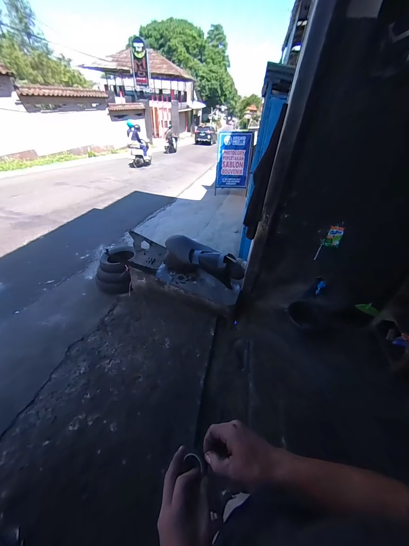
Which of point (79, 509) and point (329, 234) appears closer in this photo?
point (79, 509)

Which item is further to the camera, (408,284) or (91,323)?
(91,323)

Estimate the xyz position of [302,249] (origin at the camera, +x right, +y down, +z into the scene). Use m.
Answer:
(0.724, -0.175, 1.512)

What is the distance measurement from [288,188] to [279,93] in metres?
1.110

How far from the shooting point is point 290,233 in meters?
1.443

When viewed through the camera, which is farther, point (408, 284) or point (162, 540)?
point (408, 284)

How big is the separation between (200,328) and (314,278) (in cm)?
99.9

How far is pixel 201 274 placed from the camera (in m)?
1.868

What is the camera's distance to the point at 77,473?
3.480ft

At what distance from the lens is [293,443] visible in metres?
1.164

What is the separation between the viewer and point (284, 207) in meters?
1.344

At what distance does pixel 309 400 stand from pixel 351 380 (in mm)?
267

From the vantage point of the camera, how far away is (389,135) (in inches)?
43.63

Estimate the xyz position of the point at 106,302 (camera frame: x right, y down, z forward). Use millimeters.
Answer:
(-1044, 313, 2168)

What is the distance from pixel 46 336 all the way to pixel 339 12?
2.652 metres

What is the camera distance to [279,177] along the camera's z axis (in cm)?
125.9

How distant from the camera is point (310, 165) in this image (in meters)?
1.181

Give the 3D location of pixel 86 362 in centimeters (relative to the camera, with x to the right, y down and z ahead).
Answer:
(-90.9, 68.8, 157.0)

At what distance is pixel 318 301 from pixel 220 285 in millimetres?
827

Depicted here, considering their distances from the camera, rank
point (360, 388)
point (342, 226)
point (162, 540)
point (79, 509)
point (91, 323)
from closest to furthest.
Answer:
point (162, 540), point (79, 509), point (360, 388), point (342, 226), point (91, 323)

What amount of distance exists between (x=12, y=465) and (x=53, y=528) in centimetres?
44.8

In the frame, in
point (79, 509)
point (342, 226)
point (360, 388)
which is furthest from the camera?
point (342, 226)

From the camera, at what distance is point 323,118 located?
1.036 meters
